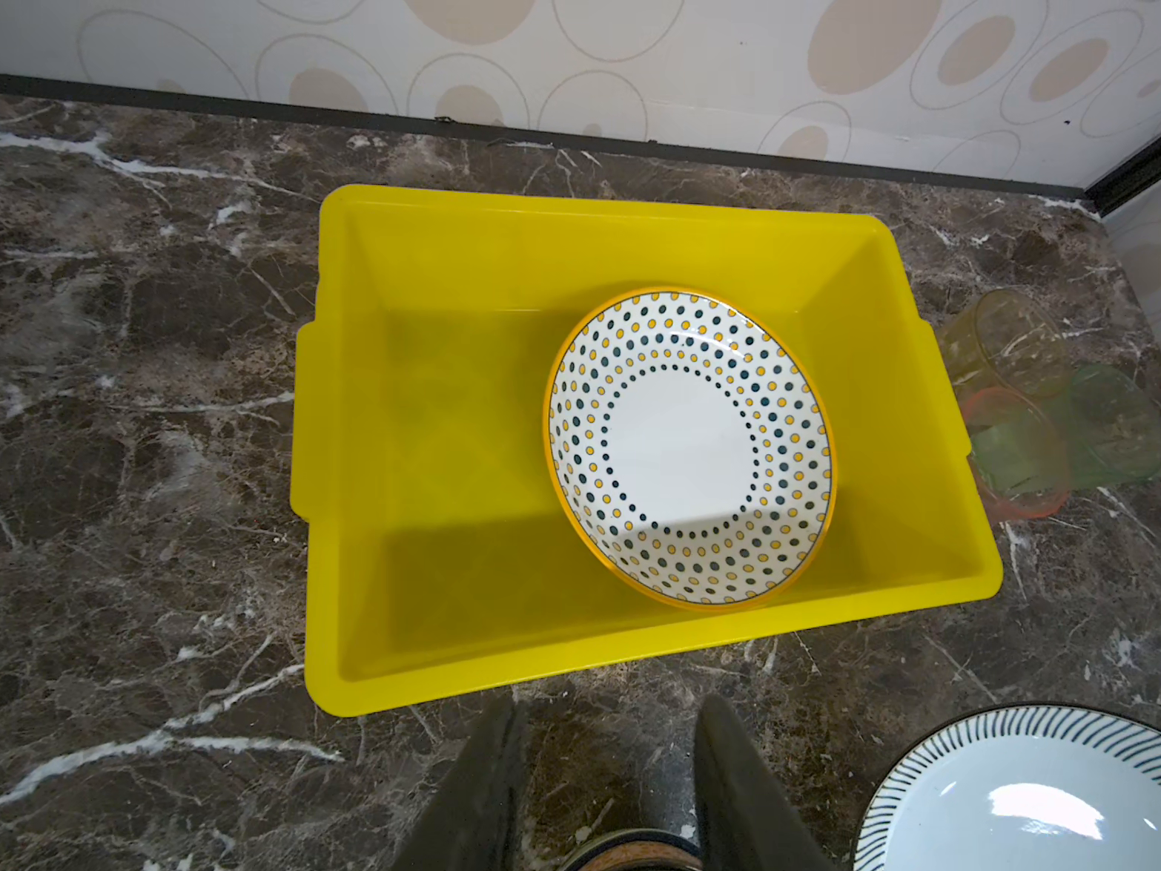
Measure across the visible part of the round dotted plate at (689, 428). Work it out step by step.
Real size ≈ 19.9 cm
Opposite edges: (622, 296), (754, 597)
Apparent size = √((754 - 622)² + (597 - 296)²) = 329 px
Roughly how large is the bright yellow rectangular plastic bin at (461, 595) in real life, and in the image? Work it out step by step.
Real size ≈ 37.6 cm
Opposite edges: (292, 461), (934, 342)
Apparent size = √((934 - 292)² + (461 - 342)²) = 653 px
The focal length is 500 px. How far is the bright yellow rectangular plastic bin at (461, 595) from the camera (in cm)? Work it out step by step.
Depth = focal length · real size / apparent size = 500 · 37.6 / 653 = 28.8 cm
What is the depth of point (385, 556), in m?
0.301
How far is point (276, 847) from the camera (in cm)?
25.7
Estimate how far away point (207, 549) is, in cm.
28.8
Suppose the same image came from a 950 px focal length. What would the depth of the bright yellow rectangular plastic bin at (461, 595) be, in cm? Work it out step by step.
Depth = focal length · real size / apparent size = 950 · 37.6 / 653 = 54.7 cm
